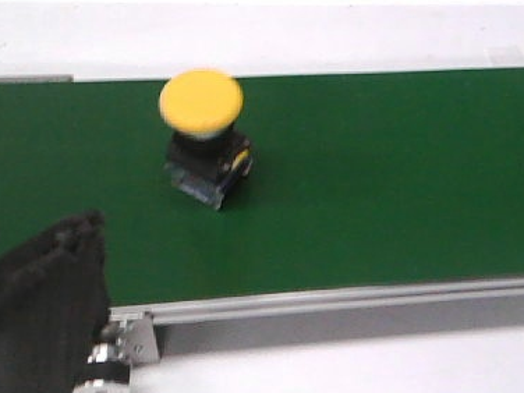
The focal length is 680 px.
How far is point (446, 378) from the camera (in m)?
0.392
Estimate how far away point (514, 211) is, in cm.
38.4
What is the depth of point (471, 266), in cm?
35.9
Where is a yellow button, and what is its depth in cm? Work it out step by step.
Location: (199, 102)
Endpoints: (159, 103), (241, 103)
Span in the image = 241 − 159 = 82 px
Real span ≈ 3.7 cm
Depth = focal length × real span ÷ span in the image = 680 × 3.7 ÷ 82 = 30.7 cm
